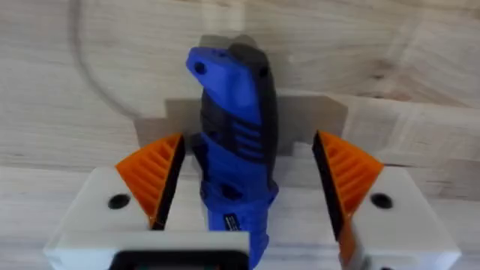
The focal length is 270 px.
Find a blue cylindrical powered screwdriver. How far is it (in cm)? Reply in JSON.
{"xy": [234, 145], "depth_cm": 16.2}
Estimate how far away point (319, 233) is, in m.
0.272
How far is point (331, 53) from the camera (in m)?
0.172
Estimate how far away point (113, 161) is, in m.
0.214
